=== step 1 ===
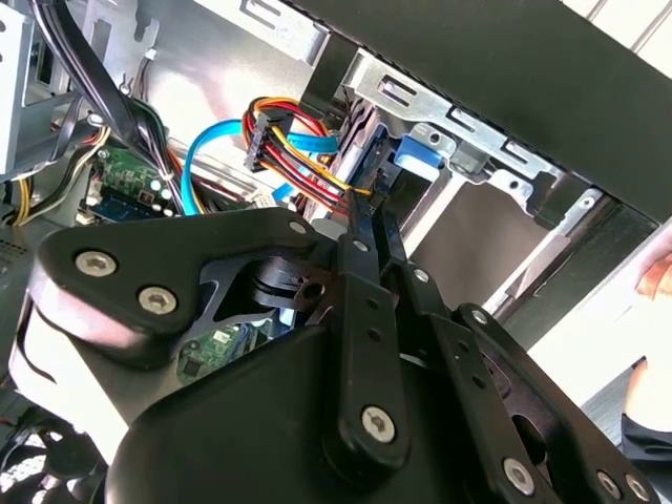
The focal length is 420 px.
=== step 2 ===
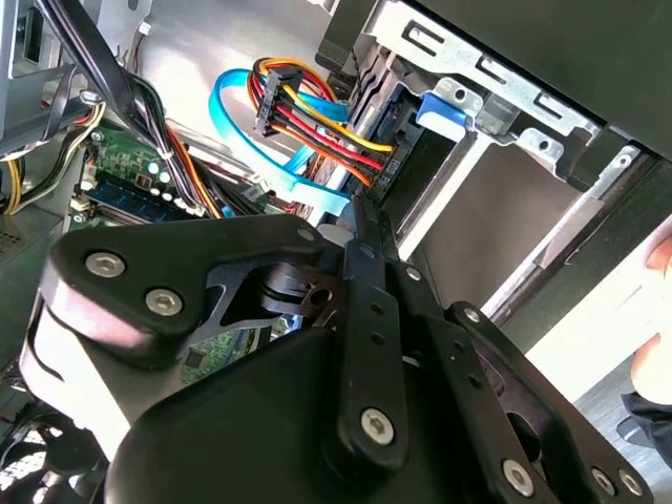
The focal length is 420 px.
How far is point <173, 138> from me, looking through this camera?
24.1 centimetres

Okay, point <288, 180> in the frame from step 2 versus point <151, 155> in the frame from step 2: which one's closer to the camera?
point <288, 180> in the frame from step 2

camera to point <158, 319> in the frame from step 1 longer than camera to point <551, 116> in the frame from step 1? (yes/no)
no

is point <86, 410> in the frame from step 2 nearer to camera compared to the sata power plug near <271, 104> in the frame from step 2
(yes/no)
yes

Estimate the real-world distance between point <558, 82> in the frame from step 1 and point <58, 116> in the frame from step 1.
24.8 centimetres

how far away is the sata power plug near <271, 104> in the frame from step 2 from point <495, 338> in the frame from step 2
10.4 centimetres

